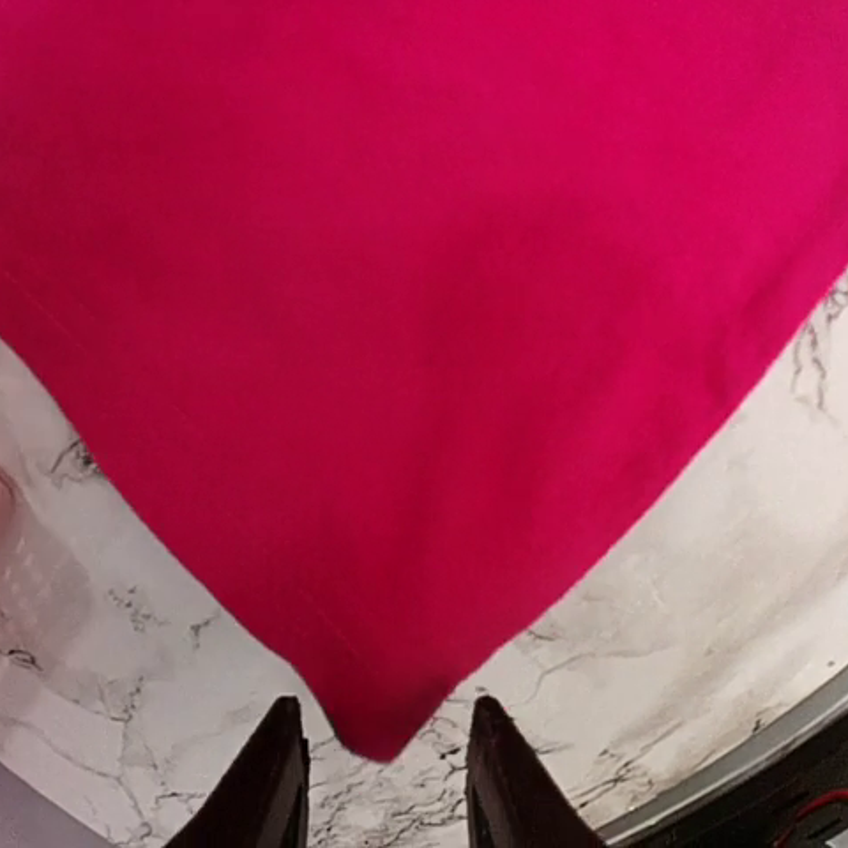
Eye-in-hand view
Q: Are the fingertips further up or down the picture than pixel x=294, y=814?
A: up
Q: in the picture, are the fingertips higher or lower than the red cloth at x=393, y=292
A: lower
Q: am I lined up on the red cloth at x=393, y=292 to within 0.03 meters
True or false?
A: false
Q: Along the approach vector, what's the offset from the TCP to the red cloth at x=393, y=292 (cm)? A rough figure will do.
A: 4
